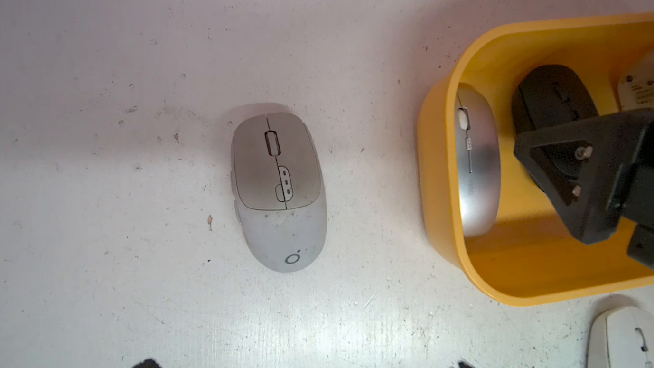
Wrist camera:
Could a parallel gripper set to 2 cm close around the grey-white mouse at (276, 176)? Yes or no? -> No
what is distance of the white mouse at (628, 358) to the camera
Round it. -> 27 cm
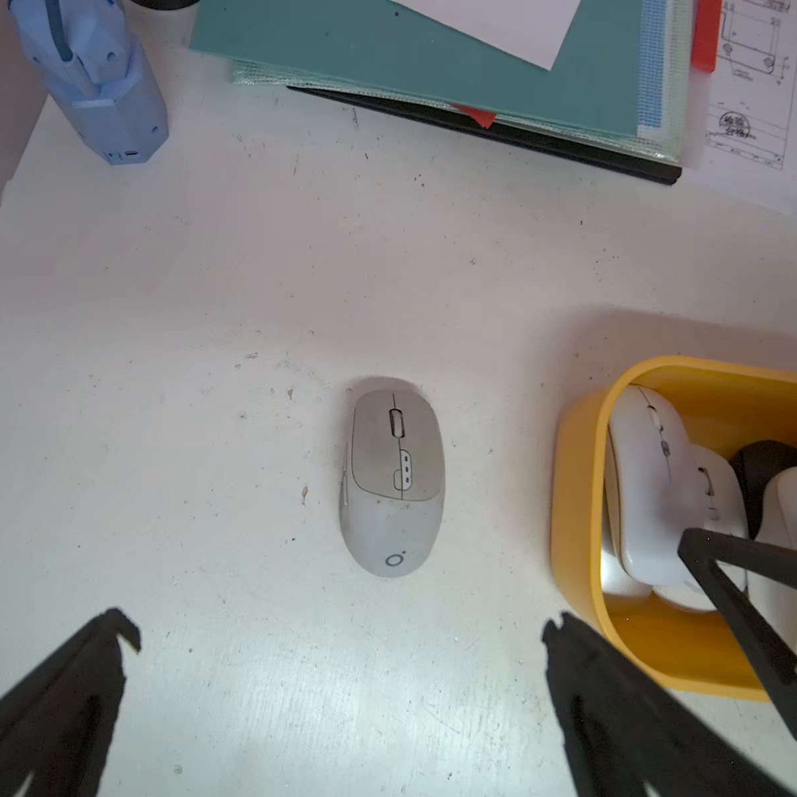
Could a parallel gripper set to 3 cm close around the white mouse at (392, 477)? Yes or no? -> No
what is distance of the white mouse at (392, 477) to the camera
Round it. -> 26 cm
